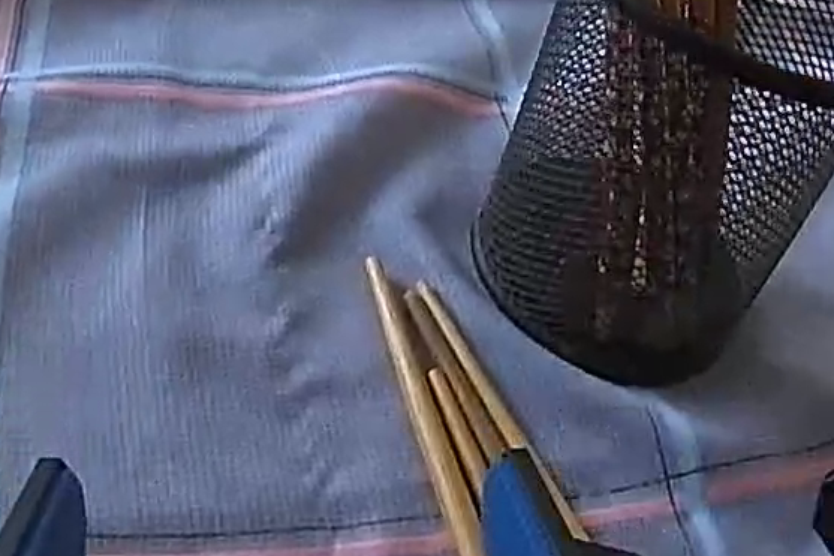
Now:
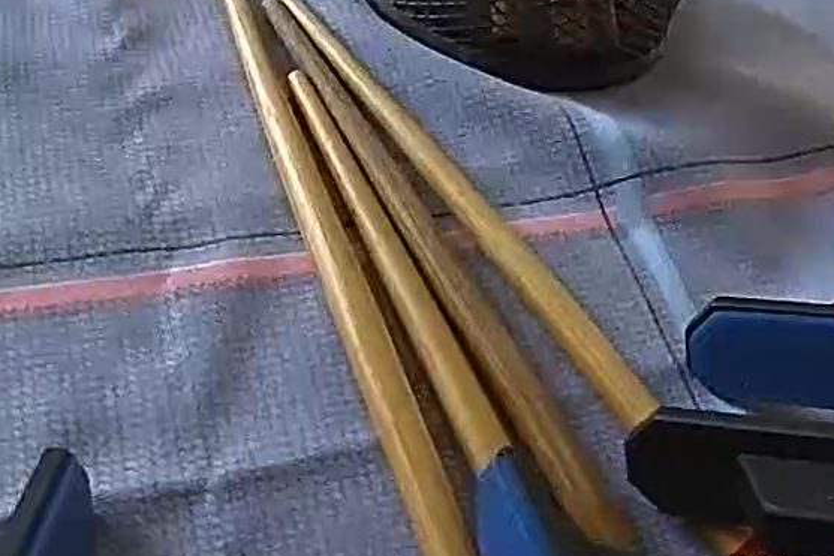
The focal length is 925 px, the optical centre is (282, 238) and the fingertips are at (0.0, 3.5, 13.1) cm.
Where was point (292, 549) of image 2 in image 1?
out of view
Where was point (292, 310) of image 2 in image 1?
out of view
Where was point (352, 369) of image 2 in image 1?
out of view
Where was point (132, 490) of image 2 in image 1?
out of view
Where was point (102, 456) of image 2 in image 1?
out of view
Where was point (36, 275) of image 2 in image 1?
[227, 544]
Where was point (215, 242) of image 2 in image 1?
[370, 524]
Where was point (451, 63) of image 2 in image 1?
[557, 362]
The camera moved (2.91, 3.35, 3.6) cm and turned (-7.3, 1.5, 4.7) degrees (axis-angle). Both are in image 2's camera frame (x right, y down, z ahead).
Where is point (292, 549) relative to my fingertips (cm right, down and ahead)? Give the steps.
Match in image 1: out of view, so can't triangulate
Depth ≈ 12.5 cm
Right of the camera ≈ 0.2 cm
Down from the camera ≈ 4.4 cm
From the fingertips = (right, down, depth) − fingertips = (0.2, 4.4, 12.5) − (0.0, 3.5, 13.1) = (0.2, 0.9, -0.6) cm
Between the fingers? yes
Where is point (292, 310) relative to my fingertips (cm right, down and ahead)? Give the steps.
Match in image 1: out of view, so can't triangulate
Depth ≈ 15.1 cm
Right of the camera = (x − centre x) × depth / focal length = (292 − 282) × 15.1 / 925 = 0.2 cm
Down from the camera = (y − centre y) × depth / focal length = (310 − 238) × 15.1 / 925 = 1.2 cm
From the fingertips = (right, down, depth) − fingertips = (0.2, 1.2, 15.1) − (0.0, 3.5, 13.1) = (0.2, -2.3, 2.0) cm
Between the fingers? no
